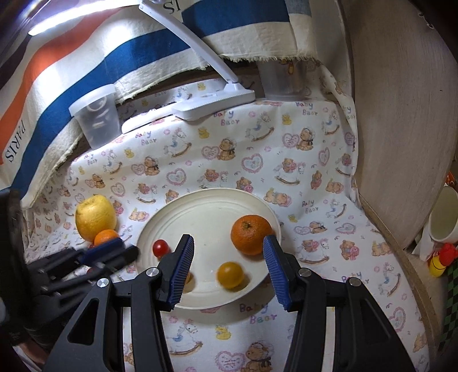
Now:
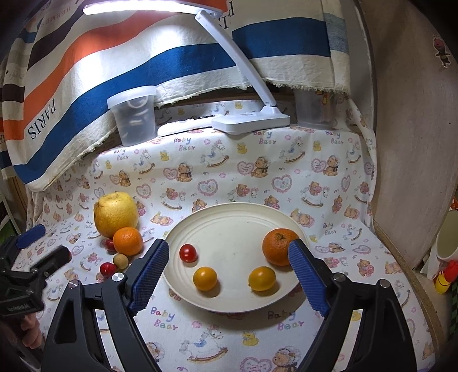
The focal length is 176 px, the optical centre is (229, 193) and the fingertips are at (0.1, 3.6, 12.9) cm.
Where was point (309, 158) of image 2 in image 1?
[279, 133]
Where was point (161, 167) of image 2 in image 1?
[128, 164]
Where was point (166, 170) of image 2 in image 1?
[134, 167]
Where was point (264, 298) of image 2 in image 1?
[234, 292]
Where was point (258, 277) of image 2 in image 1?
[225, 274]
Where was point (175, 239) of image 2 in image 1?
[148, 237]
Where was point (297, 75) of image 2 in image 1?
[253, 46]
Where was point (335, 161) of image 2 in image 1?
[309, 134]
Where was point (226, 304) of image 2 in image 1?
[199, 298]
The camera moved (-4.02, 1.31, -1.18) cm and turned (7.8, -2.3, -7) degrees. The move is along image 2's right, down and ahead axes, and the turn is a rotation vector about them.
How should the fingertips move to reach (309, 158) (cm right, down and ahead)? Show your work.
Same point in image 1: (279, 133)
Lens distortion: too large to triangulate
Depth ≈ 28.0 cm
Right of the camera ≈ 14.0 cm
Down from the camera ≈ -6.1 cm
Offset = (right, down, depth) - fingertips = (14.0, -6.1, 28.0) - (0.1, 3.6, 12.9) = (13.9, -9.7, 15.1) cm
Would the fingertips close on that exact spot? no
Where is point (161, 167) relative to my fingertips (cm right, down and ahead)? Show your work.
Same point in image 1: (128, 164)
Lens distortion: too large to triangulate
Depth ≈ 29.5 cm
Right of the camera ≈ -12.0 cm
Down from the camera ≈ -4.6 cm
Offset = (right, down, depth) - fingertips = (-12.0, -4.6, 29.5) - (0.1, 3.6, 12.9) = (-12.1, -8.2, 16.6) cm
Would the fingertips close on that exact spot? no
